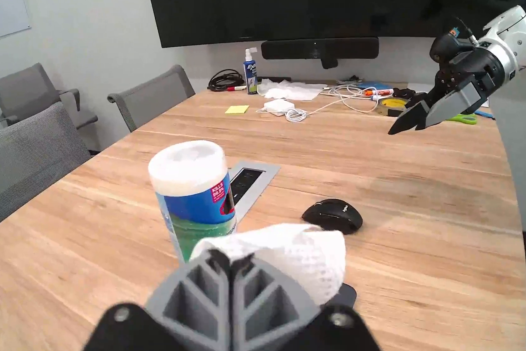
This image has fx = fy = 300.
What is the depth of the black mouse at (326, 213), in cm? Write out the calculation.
True size ≈ 9.9 cm
Opposite edges: (307, 209), (362, 221)
Size in pixels = √((362 − 307)² + (221 − 209)²) = 56 px
Depth = focal length × true size / size in pixels = 300 × 9.9 / 56 = 53.0 cm
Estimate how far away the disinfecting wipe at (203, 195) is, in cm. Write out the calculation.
True size ≈ 9.8 cm
Opposite edges: (160, 210), (229, 186)
Size in pixels = √((229 − 160)² + (210 − 186)²) = 73 px
Depth = focal length × true size / size in pixels = 300 × 9.8 / 73 = 40.3 cm
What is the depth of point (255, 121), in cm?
105.5
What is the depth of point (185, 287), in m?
0.092
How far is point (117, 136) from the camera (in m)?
2.354
